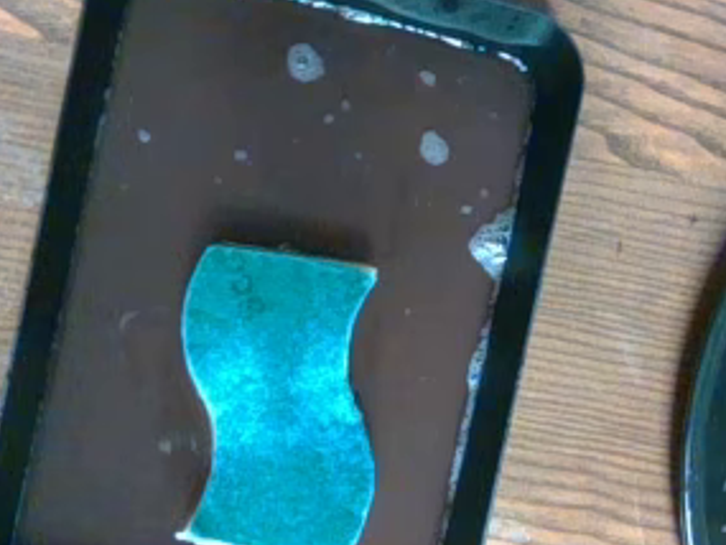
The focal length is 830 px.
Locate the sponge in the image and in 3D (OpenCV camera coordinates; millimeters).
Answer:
[286, 403], at (-31, 55, 340)

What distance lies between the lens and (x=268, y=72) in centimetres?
34.7

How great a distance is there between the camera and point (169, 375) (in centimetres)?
33.7

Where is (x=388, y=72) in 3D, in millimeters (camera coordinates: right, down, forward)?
(11, -83, 355)

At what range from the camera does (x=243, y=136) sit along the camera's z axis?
13.58 inches

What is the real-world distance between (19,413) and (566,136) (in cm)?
24.3

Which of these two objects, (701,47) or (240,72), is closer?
(240,72)

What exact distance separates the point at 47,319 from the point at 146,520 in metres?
0.091

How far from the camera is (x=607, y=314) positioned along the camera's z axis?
0.372m

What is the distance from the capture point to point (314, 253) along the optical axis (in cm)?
34.8

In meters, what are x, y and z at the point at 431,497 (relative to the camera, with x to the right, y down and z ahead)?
(0.030, 0.098, 0.352)

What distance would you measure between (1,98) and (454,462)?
0.779 ft

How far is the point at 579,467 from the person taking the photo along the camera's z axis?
1.207 ft

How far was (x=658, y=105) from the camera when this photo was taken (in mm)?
378

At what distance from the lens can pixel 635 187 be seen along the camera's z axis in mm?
376

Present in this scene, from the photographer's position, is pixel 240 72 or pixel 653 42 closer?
pixel 240 72

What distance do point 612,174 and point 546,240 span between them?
0.200 feet

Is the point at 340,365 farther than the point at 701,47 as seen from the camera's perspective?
No
